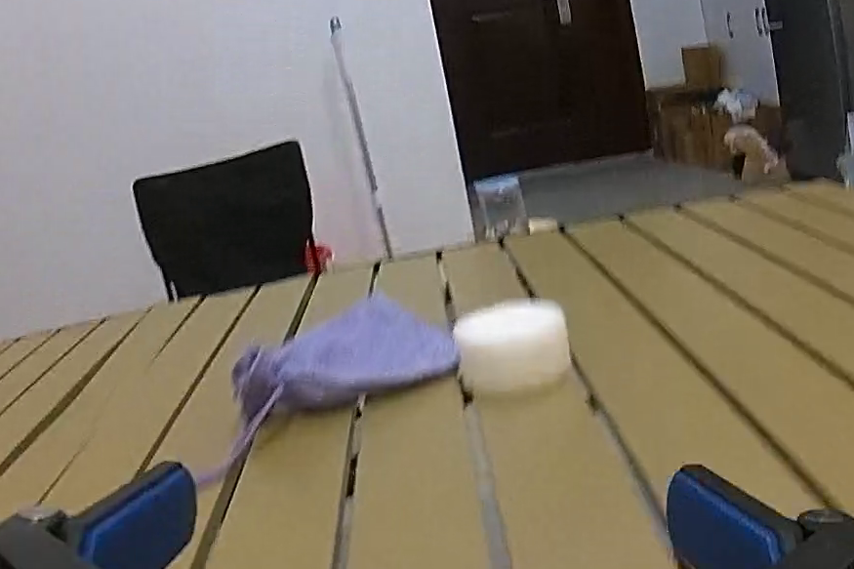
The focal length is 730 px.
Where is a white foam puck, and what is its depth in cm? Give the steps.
Pixel: (510, 345)
Edge pixels: (460, 357), (567, 335)
Apparent span = √((567 − 460)² + (357 − 335)²) = 109 px
True span ≈ 5.6 cm
Distance = focal length × true span ÷ apparent span = 730 × 5.6 ÷ 109 = 37.5 cm
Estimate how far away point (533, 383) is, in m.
0.36
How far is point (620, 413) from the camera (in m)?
0.32
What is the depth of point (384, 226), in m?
1.86
